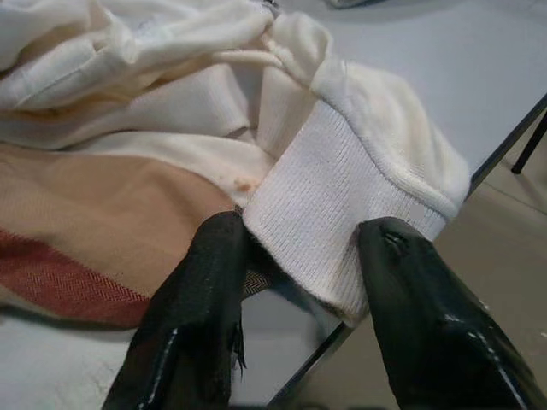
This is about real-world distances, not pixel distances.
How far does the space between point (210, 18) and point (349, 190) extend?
5.17 inches

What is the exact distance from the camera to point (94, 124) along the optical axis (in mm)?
128

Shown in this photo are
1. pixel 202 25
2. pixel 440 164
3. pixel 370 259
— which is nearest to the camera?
pixel 370 259

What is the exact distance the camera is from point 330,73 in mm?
108

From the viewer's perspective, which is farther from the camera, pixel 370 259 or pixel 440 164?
pixel 440 164

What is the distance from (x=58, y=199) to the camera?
0.107 metres

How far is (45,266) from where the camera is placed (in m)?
0.092

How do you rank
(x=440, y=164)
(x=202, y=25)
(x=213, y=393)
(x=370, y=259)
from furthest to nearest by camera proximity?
(x=202, y=25), (x=440, y=164), (x=370, y=259), (x=213, y=393)

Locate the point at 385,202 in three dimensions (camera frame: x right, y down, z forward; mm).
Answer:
(34, -1, 106)

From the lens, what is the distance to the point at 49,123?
12.8 centimetres

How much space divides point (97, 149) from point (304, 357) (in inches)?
4.11

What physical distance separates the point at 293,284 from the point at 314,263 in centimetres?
1.0

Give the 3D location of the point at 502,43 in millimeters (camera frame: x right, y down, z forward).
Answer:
(126, -91, 190)

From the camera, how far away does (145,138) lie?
0.423ft

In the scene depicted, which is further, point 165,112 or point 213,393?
point 165,112

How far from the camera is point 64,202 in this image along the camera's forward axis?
106mm

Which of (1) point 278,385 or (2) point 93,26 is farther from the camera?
(2) point 93,26

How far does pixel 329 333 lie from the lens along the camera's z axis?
0.095m

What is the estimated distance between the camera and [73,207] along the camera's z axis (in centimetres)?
10.4

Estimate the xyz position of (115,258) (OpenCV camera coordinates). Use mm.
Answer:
(-42, 14, 92)

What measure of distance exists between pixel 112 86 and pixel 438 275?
119 millimetres

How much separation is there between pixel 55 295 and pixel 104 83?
0.071m
